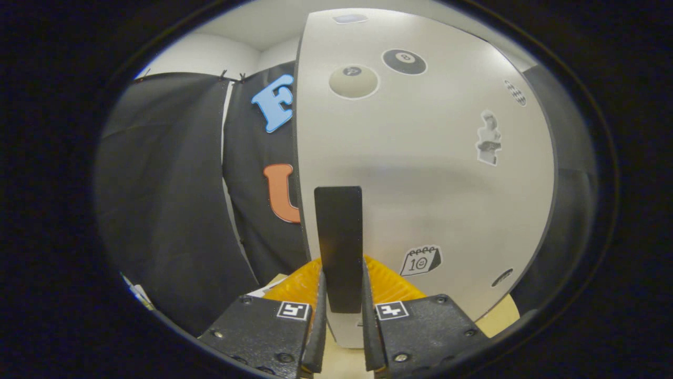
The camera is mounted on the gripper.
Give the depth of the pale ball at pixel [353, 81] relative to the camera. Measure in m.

0.125 m.

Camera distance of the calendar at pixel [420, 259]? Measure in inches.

5.9 in.

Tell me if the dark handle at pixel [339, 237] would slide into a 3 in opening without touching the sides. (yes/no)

Yes.

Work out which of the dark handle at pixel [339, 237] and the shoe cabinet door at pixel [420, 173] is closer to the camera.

The dark handle.

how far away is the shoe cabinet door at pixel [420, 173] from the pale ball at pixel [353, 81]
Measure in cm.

11.4 cm.

